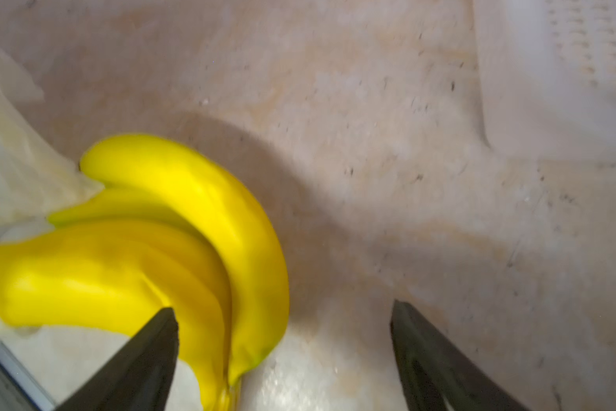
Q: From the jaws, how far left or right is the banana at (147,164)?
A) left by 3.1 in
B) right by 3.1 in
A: A
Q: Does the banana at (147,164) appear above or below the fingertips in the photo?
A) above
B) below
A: A
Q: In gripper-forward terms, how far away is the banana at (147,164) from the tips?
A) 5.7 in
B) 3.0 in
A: B
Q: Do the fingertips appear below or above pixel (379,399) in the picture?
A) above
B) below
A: A
